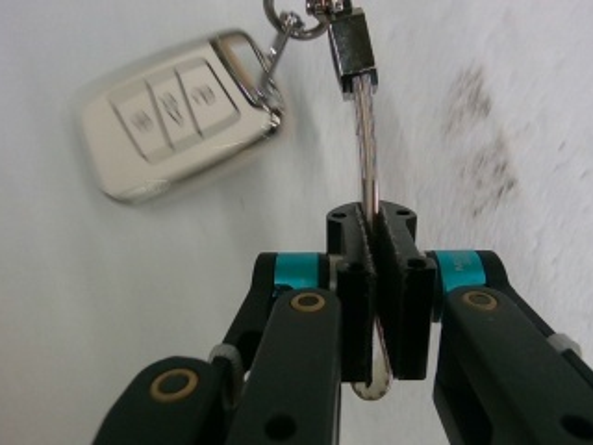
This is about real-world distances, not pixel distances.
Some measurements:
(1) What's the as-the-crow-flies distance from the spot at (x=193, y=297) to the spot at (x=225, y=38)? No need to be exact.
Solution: Looks like 9 centimeters.
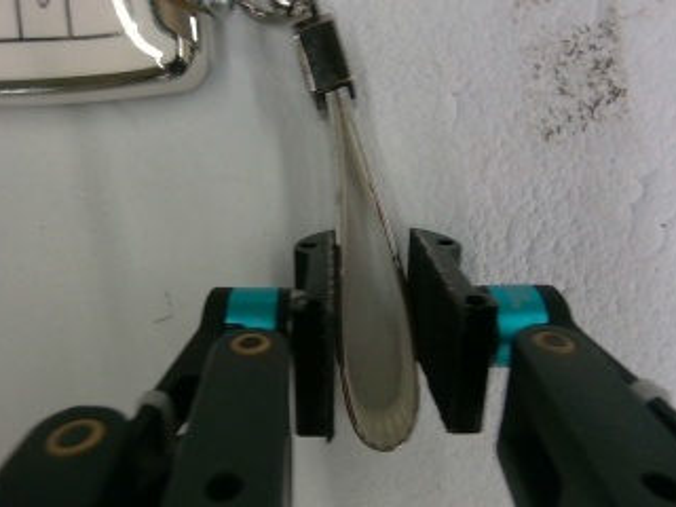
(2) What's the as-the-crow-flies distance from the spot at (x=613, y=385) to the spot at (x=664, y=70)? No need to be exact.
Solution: Looks like 9 centimeters.
